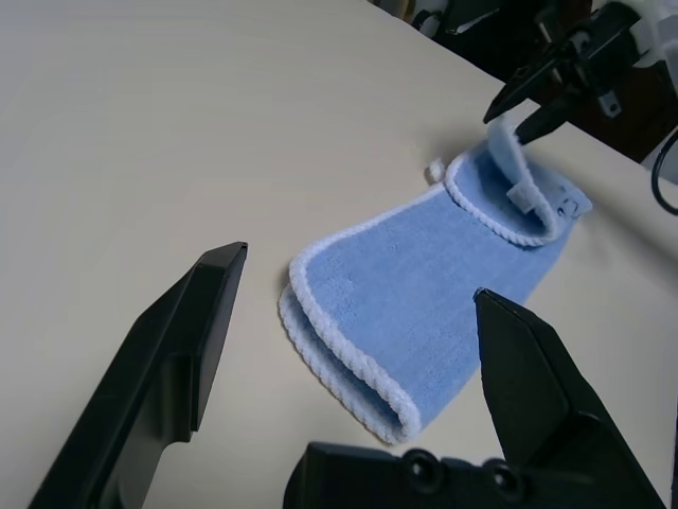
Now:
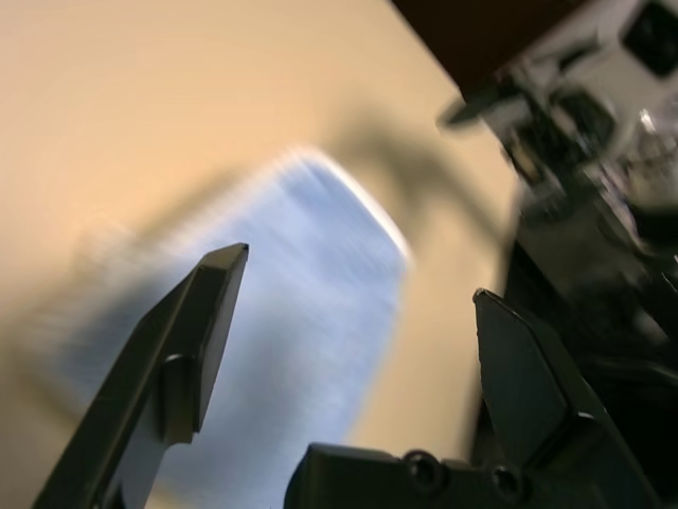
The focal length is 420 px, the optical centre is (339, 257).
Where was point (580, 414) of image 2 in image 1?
on the gripper
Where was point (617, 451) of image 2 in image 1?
on the gripper
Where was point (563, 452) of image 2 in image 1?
on the gripper
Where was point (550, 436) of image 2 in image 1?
on the gripper
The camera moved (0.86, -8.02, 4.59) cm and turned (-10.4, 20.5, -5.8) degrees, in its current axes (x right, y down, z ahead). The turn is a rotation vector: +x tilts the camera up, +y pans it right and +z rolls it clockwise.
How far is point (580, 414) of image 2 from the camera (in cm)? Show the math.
Match in image 1: it moves with the camera, so can't triangulate
Estimated depth ≈ 7.8 cm
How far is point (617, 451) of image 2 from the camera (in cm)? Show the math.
Match in image 1: it moves with the camera, so can't triangulate
Estimated depth ≈ 7.6 cm
